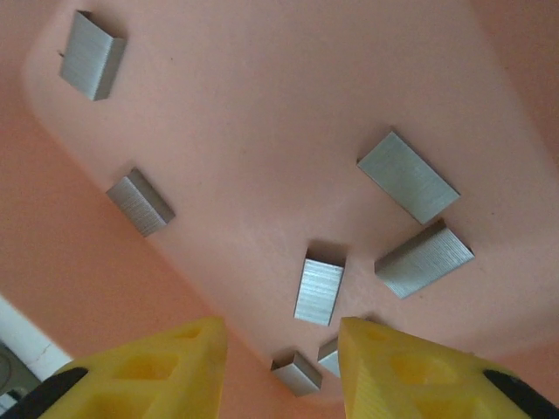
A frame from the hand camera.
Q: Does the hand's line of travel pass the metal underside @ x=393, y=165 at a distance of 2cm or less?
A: No
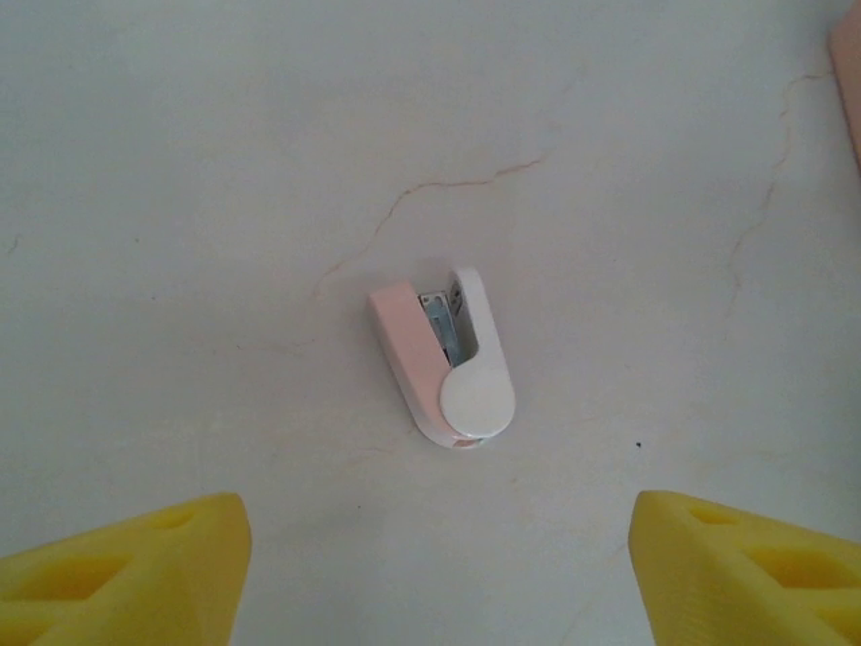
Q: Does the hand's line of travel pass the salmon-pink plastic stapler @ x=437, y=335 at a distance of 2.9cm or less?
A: Yes
